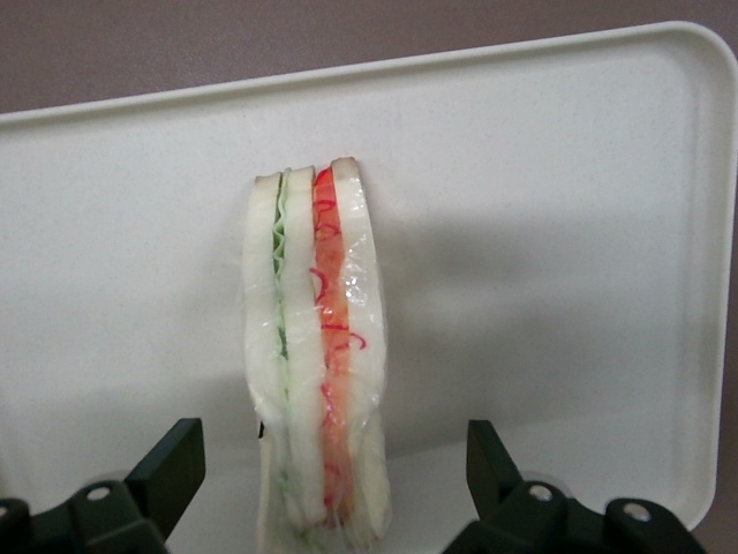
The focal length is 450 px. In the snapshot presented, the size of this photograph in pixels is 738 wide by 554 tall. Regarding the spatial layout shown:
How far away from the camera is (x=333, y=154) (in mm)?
196

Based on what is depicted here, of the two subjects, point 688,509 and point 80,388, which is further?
point 688,509

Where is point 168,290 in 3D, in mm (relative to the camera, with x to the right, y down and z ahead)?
(-95, 3, 208)

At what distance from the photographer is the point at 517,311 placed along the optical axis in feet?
0.715

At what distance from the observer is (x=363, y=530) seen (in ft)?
0.444

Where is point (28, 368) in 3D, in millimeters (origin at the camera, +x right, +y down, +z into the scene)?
(-166, 41, 215)

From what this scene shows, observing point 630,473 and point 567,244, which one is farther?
point 630,473

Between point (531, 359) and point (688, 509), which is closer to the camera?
point (531, 359)

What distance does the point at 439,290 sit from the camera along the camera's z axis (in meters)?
0.214

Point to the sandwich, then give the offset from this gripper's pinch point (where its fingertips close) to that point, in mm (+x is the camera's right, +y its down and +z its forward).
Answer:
[311,369], offset (-7, -25, -22)

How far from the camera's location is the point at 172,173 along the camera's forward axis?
0.640 feet

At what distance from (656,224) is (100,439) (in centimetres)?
29.3

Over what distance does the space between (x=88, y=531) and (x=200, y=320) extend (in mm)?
127

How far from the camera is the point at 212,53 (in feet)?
0.609

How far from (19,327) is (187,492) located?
13.9 cm

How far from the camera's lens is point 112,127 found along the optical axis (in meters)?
0.190

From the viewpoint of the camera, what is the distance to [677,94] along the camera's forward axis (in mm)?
196

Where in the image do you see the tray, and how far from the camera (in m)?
(554, 231), 0.209 m

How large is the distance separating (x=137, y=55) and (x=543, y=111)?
0.174m
